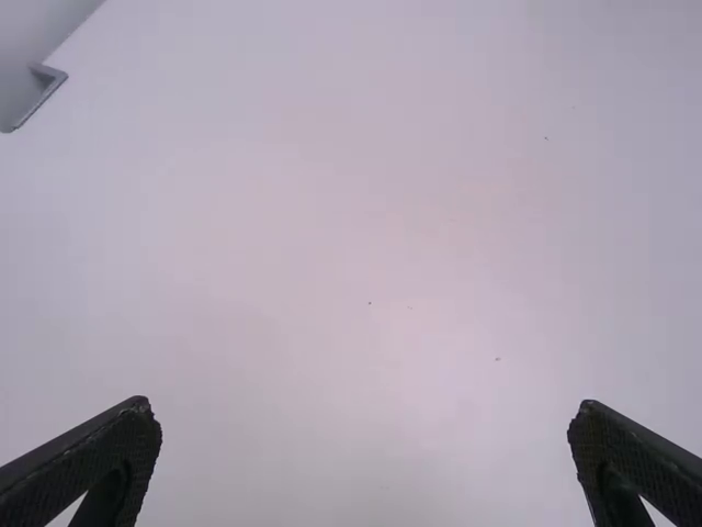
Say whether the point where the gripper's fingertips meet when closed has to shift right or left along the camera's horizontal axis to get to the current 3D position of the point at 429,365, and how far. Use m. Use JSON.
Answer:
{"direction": "right", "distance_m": 0.037}

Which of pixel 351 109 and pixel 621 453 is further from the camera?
pixel 351 109

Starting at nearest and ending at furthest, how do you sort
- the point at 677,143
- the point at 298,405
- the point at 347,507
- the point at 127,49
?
the point at 347,507 < the point at 298,405 < the point at 677,143 < the point at 127,49

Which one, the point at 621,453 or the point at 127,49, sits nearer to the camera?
the point at 621,453

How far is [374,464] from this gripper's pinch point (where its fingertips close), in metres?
0.13

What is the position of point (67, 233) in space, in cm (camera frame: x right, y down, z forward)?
(-18.9, -2.2, 27.4)

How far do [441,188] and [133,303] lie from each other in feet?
0.66

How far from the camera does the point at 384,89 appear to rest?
31.6cm

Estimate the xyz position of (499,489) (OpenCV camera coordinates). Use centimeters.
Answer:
(6.7, 10.7, 20.6)

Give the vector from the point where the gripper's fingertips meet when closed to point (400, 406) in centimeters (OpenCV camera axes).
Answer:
(2.1, 3.8, 12.8)

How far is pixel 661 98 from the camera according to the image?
0.998 feet

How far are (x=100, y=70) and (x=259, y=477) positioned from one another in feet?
1.08

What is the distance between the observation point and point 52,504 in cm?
6.4

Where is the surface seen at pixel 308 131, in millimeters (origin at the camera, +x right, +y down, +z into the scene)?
(-37, -96, 302)

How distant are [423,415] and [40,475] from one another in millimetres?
183

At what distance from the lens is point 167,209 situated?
0.28 m

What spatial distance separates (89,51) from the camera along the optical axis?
0.35 meters

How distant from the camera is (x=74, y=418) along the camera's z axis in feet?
0.74

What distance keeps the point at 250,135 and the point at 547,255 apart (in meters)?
0.21

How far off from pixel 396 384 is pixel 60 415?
180 mm

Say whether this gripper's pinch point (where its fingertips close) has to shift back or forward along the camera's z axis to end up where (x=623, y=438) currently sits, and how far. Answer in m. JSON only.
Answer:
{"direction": "back", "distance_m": 0.018}

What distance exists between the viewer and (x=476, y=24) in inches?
13.50

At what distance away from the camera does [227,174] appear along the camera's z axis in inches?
11.38

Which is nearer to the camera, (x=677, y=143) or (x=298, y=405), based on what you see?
(x=298, y=405)

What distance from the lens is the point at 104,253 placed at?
267 millimetres

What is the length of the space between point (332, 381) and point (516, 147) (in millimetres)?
196

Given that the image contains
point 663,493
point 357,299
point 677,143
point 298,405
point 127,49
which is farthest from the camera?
point 127,49
